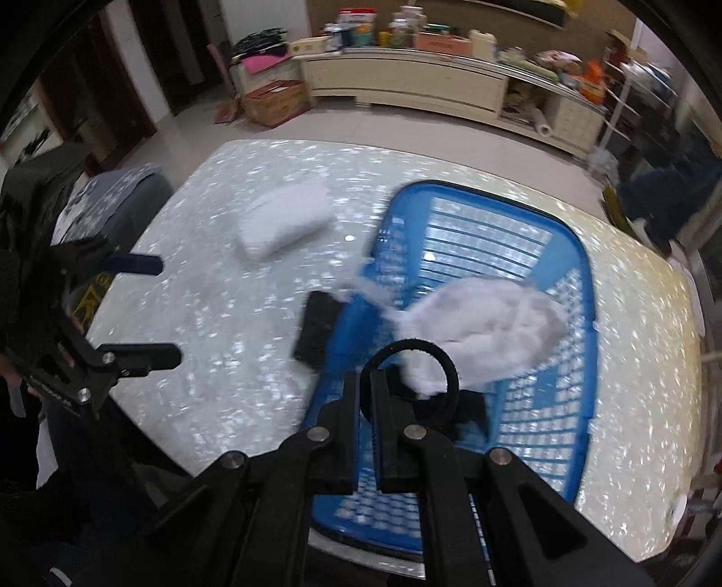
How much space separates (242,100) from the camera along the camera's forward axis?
4.267ft

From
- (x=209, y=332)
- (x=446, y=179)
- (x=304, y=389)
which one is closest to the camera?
(x=304, y=389)

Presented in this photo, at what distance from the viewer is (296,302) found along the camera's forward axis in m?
0.323

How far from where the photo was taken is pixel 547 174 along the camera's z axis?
3.419 ft

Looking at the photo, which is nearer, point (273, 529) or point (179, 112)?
point (273, 529)

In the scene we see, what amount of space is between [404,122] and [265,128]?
2.761 feet

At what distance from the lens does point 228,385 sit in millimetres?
284

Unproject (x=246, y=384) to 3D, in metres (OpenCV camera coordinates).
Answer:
(-0.131, 0.088, 0.284)

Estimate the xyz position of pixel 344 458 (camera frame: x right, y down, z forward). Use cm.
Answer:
(-0.5, 4.3, 7.1)

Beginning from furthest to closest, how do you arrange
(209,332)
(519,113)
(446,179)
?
(519,113) > (446,179) > (209,332)

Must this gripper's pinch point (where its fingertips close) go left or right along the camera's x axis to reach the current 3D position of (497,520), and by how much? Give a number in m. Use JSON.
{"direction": "right", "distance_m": 0.032}

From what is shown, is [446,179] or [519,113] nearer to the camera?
[446,179]

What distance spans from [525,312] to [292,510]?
208 millimetres

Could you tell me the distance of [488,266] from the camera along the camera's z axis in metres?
0.270

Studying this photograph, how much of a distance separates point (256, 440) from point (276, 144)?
0.545 meters

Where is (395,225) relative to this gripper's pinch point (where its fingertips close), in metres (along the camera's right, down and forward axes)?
(0.024, -0.099, 0.076)

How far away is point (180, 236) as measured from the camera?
0.398m

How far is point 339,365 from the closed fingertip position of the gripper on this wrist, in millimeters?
28

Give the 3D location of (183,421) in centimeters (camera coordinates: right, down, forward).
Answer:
(-22.1, 14.1, 26.6)

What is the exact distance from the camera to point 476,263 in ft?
0.896

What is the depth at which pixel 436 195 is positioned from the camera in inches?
8.65

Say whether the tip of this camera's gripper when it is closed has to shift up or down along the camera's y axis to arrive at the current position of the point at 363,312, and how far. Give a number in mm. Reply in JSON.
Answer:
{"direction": "up", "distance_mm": 33}

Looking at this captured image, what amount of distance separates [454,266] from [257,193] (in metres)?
0.347

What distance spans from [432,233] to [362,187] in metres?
0.198

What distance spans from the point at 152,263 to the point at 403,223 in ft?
0.713

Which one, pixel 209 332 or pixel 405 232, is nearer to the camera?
pixel 405 232

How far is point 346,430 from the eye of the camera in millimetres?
80
